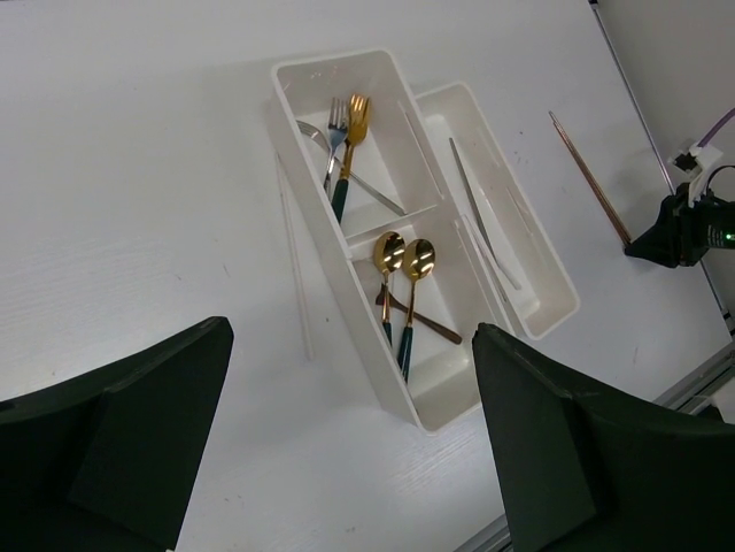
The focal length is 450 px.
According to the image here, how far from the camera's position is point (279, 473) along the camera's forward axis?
44.5 cm

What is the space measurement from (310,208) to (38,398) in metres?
0.392

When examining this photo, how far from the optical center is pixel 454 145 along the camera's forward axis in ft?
1.954

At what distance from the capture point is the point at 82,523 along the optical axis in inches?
2.99

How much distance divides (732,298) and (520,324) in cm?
51.6

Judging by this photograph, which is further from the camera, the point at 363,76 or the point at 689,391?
the point at 689,391

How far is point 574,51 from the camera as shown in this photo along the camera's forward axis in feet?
2.390

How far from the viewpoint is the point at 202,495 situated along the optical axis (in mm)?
416

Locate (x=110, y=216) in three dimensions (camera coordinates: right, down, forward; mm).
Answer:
(-245, -61, 428)

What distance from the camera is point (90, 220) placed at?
0.421m

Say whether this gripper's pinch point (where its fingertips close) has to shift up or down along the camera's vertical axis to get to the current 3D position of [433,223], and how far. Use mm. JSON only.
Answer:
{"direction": "up", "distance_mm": 81}

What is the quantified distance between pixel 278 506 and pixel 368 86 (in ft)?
1.508

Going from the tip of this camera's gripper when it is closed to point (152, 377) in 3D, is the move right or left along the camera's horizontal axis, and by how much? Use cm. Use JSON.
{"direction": "left", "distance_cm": 4.1}

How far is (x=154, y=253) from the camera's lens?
437mm

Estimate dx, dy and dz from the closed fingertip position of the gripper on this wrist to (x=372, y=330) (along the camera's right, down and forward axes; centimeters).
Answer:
(1.1, 3.1, 27.5)

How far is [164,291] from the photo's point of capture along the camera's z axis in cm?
43.5

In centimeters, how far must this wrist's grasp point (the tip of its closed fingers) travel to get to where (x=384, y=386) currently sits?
32.7

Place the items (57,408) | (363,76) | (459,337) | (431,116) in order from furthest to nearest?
(431,116), (459,337), (363,76), (57,408)

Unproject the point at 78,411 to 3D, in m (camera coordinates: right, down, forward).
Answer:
(-0.048, 0.022, 0.074)

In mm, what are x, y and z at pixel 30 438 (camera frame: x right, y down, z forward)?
(-48, 22, 63)

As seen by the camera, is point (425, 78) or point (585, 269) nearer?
point (425, 78)

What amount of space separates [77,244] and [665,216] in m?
0.689

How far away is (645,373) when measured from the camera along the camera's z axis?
0.662 m

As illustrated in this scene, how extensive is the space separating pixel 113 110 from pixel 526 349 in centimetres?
47.9

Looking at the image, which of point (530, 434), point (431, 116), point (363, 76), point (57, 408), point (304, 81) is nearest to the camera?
point (57, 408)

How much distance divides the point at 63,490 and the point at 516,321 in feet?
1.653

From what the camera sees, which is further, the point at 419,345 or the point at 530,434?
the point at 419,345
